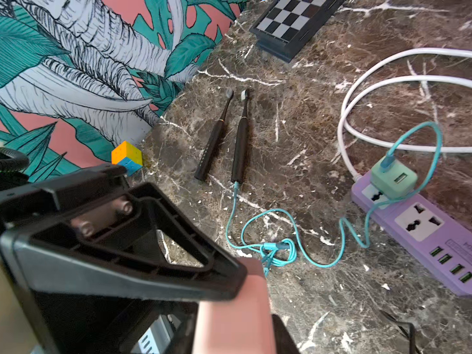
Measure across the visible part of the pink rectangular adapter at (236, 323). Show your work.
Physical size ≈ 2.6 cm
Edges: (196, 323), (272, 323)
Apparent size = 272 − 196 = 76 px
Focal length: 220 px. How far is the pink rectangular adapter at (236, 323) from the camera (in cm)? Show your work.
Distance = focal length × physical size / apparent size = 220 × 2.6 / 76 = 7.5 cm
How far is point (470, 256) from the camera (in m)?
0.227
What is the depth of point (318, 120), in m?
0.394
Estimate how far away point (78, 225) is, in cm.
9.0
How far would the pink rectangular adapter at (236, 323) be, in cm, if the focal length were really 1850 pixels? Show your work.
Distance = focal length × physical size / apparent size = 1850 × 2.6 / 76 = 63.3 cm
